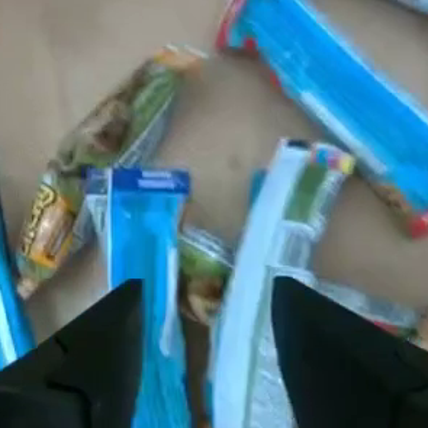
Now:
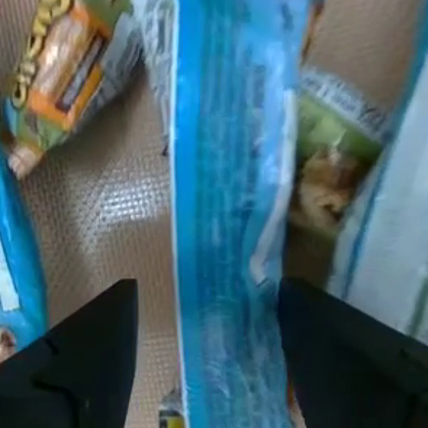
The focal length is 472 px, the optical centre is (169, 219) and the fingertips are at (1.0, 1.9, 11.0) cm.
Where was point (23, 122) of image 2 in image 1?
[27, 266]
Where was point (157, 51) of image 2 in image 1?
[100, 229]
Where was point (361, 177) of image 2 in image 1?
[222, 291]
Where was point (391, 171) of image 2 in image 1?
[231, 288]
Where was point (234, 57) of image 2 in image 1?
[141, 230]
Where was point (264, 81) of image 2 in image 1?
[157, 244]
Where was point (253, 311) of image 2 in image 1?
[162, 374]
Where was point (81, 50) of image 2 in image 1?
[61, 222]
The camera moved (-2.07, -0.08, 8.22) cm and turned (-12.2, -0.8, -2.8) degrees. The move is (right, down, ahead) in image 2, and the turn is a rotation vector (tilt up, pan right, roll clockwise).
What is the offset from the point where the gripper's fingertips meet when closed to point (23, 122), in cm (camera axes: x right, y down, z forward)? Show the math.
In image 1: (27, 266)
Lens distortion: small
Without the rotation = (27, 266) rotated by (12.2, 0.8, 2.8) degrees = (34, 158)
Disparity in y = 158 - 122 = 36 px
Pixels from centre = 158 - 219 = -61 px
Depth = (focal length × move down - pixels from centre × move ahead) / disparity = (472 × (-0.08) - (-61) × 8.22) / 36 = (-37.76 - (-501.42)) / 36 = 463.66 / 36 = 12.9 cm
Right of the camera = (x - centre x) × depth / focal length = (23 - 169) × 12.9 / 472 = -4.0 cm
Down from the camera = (y - centre y) × depth / focal length = (122 - 219) × 12.9 / 472 = -2.7 cm
Offset = (right, down, depth) - fingertips = (-4.0, -2.7, 12.9) - (1.0, 1.9, 11.0) = (-5.0, -4.6, 1.9) cm
If I closed now, would that point be between the fingertips? no
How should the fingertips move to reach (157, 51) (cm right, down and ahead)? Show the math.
In image 1: (100, 229)
Lens distortion: small
Without the rotation = (100, 229) rotated by (12.2, 0.8, 2.8) degrees = (108, 124)
Disparity in y = 124 - 51 = 73 px
Pixels from centre = 124 - 219 = -95 px
Depth = (focal length × move down - pixels from centre × move ahead) / disparity = (472 × (-0.08) - (-95) × 8.22) / 73 = (-37.76 - (-780.9)) / 73 = 743.14 / 73 = 10.2 cm
Right of the camera = (x - centre x) × depth / focal length = (157 - 169) × 10.2 / 472 = -0.3 cm
Down from the camera = (y - centre y) × depth / focal length = (51 - 219) × 10.2 / 472 = -3.6 cm
Offset = (right, down, depth) - fingertips = (-0.3, -3.6, 10.2) - (1.0, 1.9, 11.0) = (-1.3, -5.5, -0.8) cm
If I closed now, would that point be between the fingertips? no
